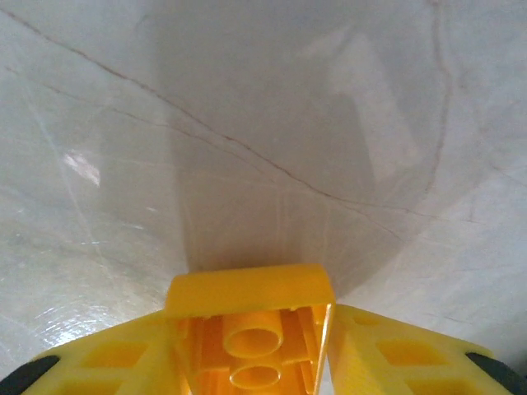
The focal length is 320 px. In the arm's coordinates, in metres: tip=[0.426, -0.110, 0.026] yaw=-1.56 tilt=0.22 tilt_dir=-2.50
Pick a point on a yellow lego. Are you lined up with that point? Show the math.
Yellow lego: at (251, 328)
Spot straight below the gripper: (261, 320)
Error right in the picture ≈ -0.004 m
Error up in the picture ≈ 0.016 m, after correcting for the viewing angle (in raw pixels, the point is below the landing spot)
Picture right, in the arm's axes = (cos(yaw), sin(yaw)) = (cos(-1.56), sin(-1.56)) = (0.011, -1.000)
Picture up, in the arm's axes = (-sin(yaw), cos(yaw)) = (1.000, 0.011)
Move = error right × picture right + error up × picture up = -0.004 × (0.011, -1.000) + 0.016 × (1.000, 0.011) = (0.016, 0.004) m
Target = tip + move = (0.426, -0.110) + (0.016, 0.004) = (0.442, -0.106) m
Length of the move = √(0.016² + 0.004²) = 0.016 m
Lined up (within 0.02 m)? 0.016 < 0.02, so yes
